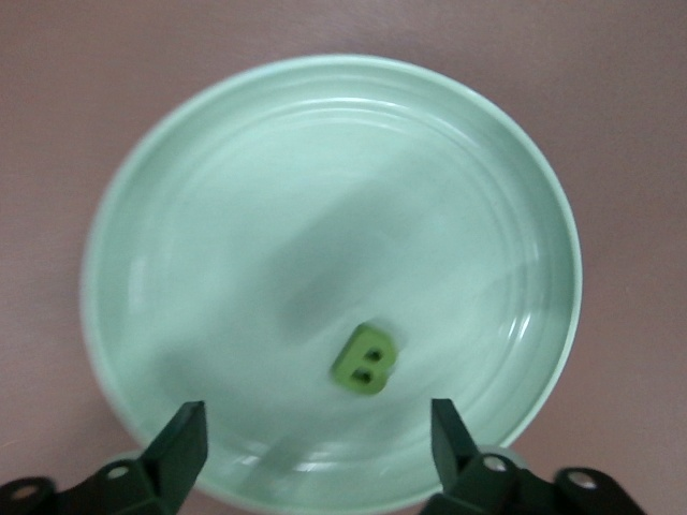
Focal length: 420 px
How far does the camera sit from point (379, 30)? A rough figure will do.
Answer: 16 cm
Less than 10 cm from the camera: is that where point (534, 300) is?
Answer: no
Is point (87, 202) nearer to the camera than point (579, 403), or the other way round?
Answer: point (87, 202)
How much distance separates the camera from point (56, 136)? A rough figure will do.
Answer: 16 cm
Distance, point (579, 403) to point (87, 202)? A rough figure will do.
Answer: 26 cm
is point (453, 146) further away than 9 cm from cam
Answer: yes
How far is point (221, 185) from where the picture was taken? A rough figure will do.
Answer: 17 cm
